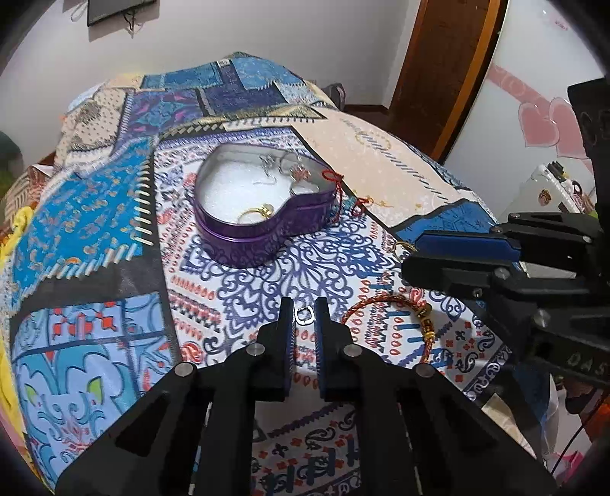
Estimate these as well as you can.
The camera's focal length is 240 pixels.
Estimate depth: the spot at column 170, row 215.
1. 0.16 m
2. 0.23 m
1
The spot at column 408, row 196 and the spot at column 141, row 192: which of them is farther from the lens?
1. the spot at column 141, row 192
2. the spot at column 408, row 196
2
What depth does the camera see the spot at column 294, row 185 at?
1. 0.16 m
2. 0.09 m
1
I want the one farther from the camera, the spot at column 186, row 174 or the spot at column 416, row 85.
1. the spot at column 186, row 174
2. the spot at column 416, row 85
2
